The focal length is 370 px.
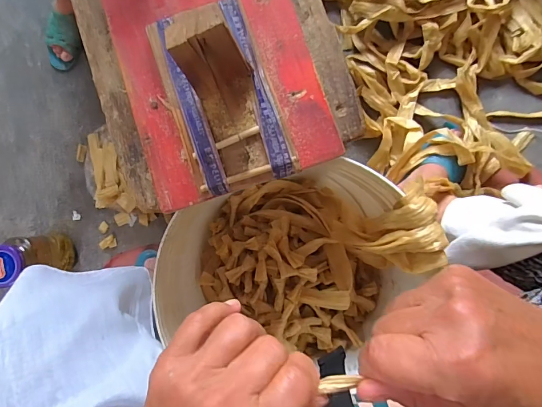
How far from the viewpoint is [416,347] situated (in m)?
0.203

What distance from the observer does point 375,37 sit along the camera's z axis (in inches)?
29.96

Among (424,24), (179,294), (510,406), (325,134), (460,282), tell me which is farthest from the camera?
(424,24)

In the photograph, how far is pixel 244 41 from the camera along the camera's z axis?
11.88 inches

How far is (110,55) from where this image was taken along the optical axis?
332 mm

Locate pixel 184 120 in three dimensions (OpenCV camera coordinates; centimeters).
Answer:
(-7.4, -7.0, 29.8)

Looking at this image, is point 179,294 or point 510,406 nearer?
point 510,406

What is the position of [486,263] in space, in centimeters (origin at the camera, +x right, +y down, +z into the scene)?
(27.4, 7.4, 51.7)

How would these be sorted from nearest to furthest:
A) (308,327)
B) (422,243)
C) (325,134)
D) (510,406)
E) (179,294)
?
(510,406)
(325,134)
(422,243)
(179,294)
(308,327)

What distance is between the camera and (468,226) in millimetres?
539

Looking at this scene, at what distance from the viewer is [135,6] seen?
321mm

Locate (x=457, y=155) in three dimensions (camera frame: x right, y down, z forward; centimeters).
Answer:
(32.8, -9.0, 69.3)

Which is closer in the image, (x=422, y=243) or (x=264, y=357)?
(x=264, y=357)

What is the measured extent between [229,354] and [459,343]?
0.118 metres

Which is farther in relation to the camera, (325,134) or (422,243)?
(422,243)

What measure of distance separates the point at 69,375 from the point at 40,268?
0.235m

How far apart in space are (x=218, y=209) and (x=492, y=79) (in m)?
0.602

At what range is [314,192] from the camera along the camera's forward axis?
0.595 metres

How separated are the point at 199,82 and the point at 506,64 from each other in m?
0.703

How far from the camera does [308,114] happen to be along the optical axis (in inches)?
12.53

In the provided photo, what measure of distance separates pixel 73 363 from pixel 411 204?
373 mm

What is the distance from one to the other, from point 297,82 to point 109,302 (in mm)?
333

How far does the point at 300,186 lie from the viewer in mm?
596
